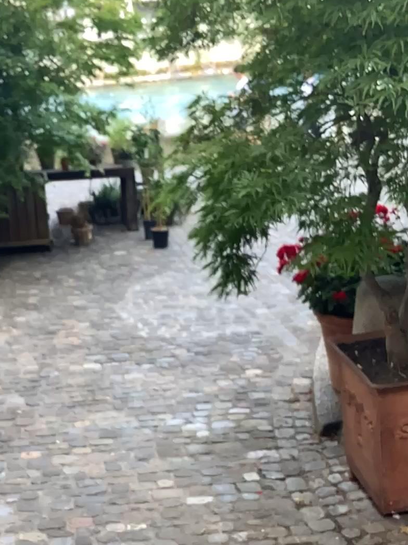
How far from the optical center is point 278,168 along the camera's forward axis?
8.39ft

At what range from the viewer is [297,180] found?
2528 millimetres

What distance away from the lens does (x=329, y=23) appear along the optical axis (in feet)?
7.96

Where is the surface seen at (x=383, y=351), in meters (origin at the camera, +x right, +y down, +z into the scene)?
(0.67, 0.30, 3.19)

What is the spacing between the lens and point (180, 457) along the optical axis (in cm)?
378

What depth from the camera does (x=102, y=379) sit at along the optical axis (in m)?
4.83

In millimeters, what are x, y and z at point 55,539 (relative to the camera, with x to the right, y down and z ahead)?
(-552, 996, 3049)

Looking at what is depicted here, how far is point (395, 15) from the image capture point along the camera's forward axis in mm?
2224

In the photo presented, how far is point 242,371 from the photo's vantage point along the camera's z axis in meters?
4.90

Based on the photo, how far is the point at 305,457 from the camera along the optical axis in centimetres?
377

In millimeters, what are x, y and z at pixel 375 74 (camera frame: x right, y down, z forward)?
(461, -533, 2345)

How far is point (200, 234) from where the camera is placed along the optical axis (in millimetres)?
2655
